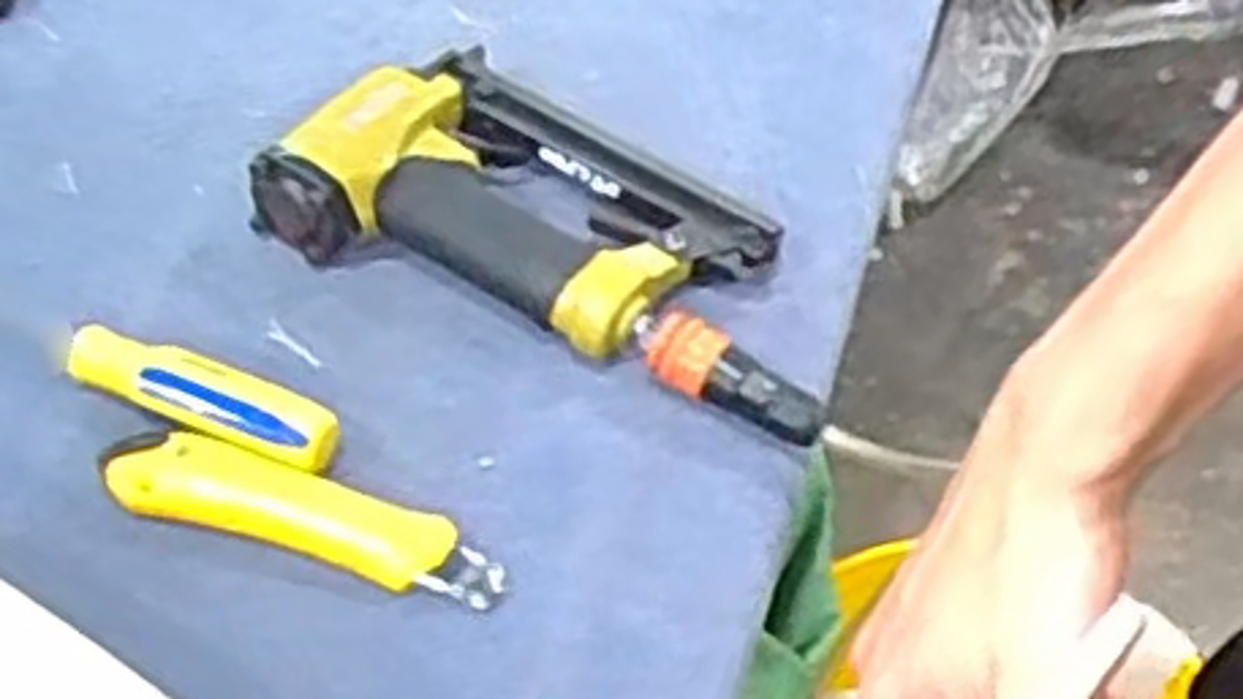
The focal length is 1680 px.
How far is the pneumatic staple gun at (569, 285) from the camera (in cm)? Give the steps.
Endpoints: (248, 190), (823, 408)
True span ≈ 26.4 cm
Apparent span = √((823 − 248)² + (408 − 190)²) = 615 px
Depth = focal length × true span / apparent span = 1680 × 26.4 / 615 = 72.1 cm
